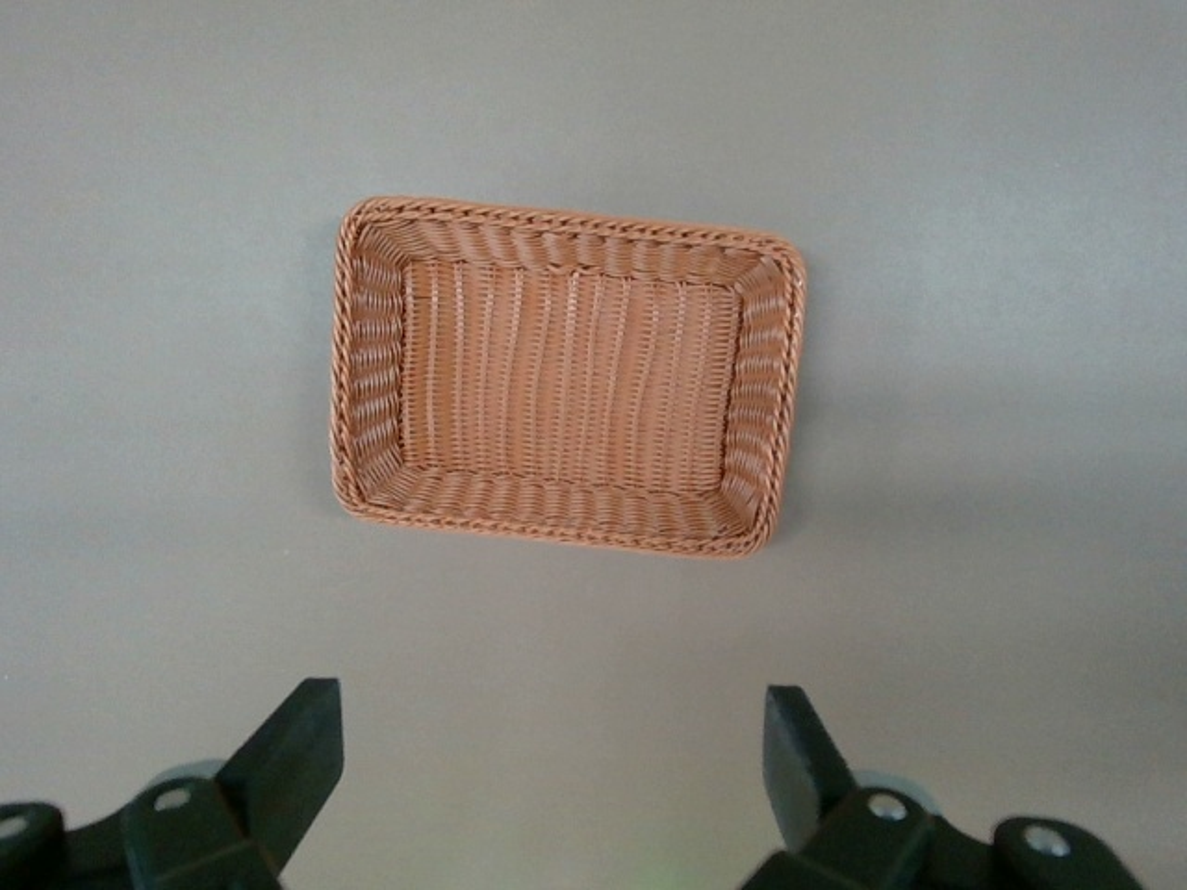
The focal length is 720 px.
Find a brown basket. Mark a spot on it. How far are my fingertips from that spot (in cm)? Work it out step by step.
Where the fingertips would meet: pixel (554, 724), depth ≈ 16.4 cm
Brown basket: pixel (553, 375), depth ≈ 59.4 cm
Forward = object depth - fingertip depth = 59.4 - 16.4 = 43.0 cm
Right of the fingertips ≈ -2.7 cm
Down from the fingertips ≈ -12.6 cm
Straight-line distance = √(forward² + right² + down²) = √(43.0² + (-2.7)² + (-12.6)²) = 44.9 cm
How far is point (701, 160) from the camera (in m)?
0.568
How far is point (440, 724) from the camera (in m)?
0.649
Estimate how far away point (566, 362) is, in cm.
59.2
